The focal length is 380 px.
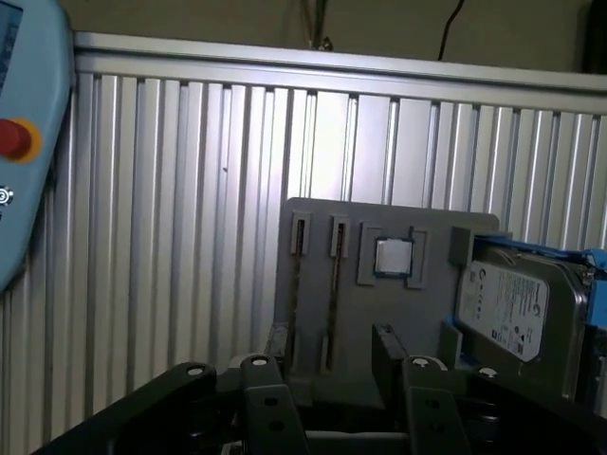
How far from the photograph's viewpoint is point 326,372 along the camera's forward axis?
0.346 m

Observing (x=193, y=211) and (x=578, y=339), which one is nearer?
(x=578, y=339)

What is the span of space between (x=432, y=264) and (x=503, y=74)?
0.192 metres

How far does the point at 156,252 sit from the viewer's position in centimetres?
35.8

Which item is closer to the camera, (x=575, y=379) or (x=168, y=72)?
(x=575, y=379)

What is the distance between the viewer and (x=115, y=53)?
1.119 feet

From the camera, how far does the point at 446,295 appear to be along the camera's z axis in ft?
1.177

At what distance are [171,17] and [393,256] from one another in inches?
36.76

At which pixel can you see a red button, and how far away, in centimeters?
(14,137), 29.5 centimeters

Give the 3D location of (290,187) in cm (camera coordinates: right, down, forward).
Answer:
(-1.3, -4.2, 35.5)

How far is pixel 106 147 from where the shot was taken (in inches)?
13.68

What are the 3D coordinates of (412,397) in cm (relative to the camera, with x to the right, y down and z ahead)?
(2.6, 4.0, 9.0)

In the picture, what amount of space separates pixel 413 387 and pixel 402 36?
1.118m

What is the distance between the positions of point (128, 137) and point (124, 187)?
46mm

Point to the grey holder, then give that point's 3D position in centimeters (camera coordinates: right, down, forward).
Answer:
[365, 314], at (5.9, 7.9, 35.8)

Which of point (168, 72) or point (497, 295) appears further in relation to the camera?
point (168, 72)

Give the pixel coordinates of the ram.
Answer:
[334,285]

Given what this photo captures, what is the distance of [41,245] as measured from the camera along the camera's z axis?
35.3 centimetres

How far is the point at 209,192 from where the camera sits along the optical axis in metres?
0.354

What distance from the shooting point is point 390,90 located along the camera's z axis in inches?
13.77

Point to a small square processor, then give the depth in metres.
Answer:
(394, 257), 0.343 metres
